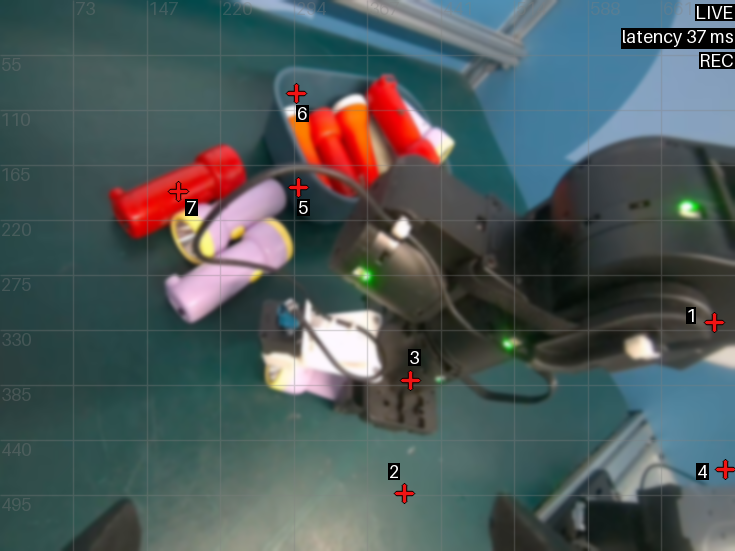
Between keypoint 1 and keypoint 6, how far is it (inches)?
16.4
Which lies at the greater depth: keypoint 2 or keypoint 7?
keypoint 2
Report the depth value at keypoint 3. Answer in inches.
10.1
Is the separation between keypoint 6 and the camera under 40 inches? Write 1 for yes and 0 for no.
1
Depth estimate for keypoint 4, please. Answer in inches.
25.2
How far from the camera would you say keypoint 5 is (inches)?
14.9
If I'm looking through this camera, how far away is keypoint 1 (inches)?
5.9
